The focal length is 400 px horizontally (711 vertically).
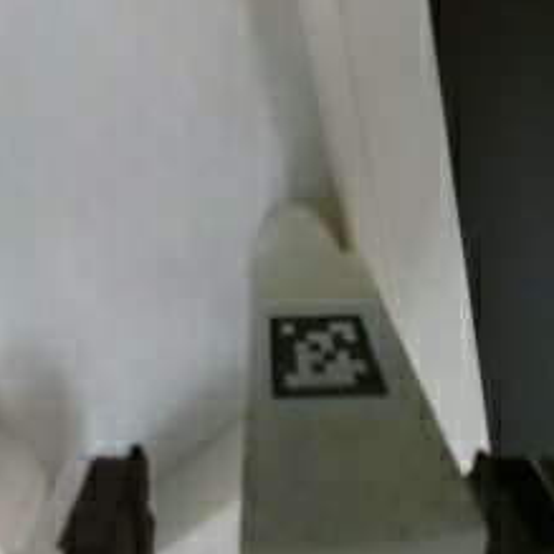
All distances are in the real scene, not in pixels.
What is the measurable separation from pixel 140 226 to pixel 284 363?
0.07 metres

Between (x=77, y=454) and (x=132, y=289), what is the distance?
0.04 m

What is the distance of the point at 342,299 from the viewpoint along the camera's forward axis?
0.10 metres

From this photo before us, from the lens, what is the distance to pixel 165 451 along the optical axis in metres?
0.15

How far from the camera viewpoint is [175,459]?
0.488 ft

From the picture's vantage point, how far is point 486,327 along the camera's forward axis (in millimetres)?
149

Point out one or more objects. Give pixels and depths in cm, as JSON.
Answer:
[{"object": "leg", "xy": [325, 375], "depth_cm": 7.6}]

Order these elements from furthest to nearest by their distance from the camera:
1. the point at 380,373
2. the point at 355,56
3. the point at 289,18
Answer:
the point at 289,18 > the point at 355,56 > the point at 380,373

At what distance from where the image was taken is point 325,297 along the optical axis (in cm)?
9.8

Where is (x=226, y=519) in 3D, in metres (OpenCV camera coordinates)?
(-0.016, 0.042, 0.125)

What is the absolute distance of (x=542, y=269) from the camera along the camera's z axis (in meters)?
0.15

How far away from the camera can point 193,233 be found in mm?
134

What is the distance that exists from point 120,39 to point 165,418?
7.4 centimetres

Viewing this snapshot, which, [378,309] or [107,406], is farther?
[107,406]

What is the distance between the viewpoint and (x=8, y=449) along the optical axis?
14.1 cm

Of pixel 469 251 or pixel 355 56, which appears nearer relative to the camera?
pixel 355 56

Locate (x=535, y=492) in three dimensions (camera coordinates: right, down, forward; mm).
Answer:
(46, 22, 71)
